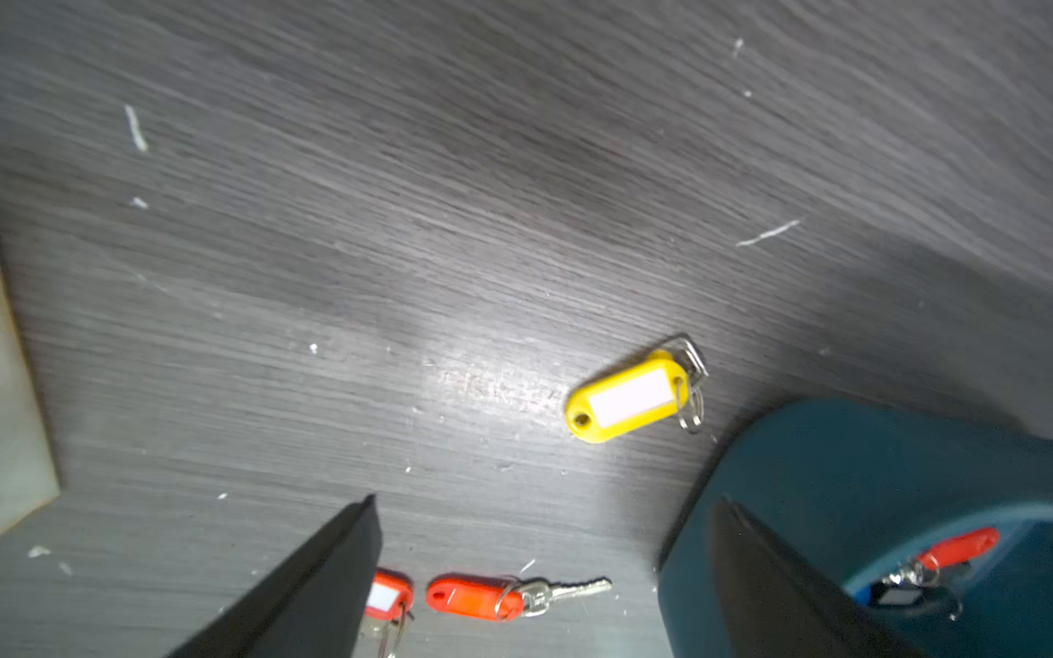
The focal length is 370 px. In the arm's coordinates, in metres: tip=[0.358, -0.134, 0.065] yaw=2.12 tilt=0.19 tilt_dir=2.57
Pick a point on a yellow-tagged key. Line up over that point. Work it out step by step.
Yellow-tagged key: pixel (630, 398)
Spot straight below the gripper: (512, 406)
Error right in the image ~ 0.047 m
Error up in the image ~ 0.002 m
Image right, in the arm's axes = (cos(yaw), sin(yaw)) = (cos(2.12), sin(2.12)) = (-0.522, 0.853)
Image up, in the arm's axes = (-sin(yaw), cos(yaw)) = (-0.853, -0.522)
Move = error right * image right + error up * image up = 0.047 * (-0.522, 0.853) + 0.002 * (-0.853, -0.522) = (-0.026, 0.039) m
Goal = tip + move = (0.358, -0.134) + (-0.026, 0.039) = (0.332, -0.095) m
Length of the move = sqrt((-0.026)**2 + 0.039**2) = 0.047 m
Lined up to begin with (within 0.02 m)? 0.047 >= 0.02, so no
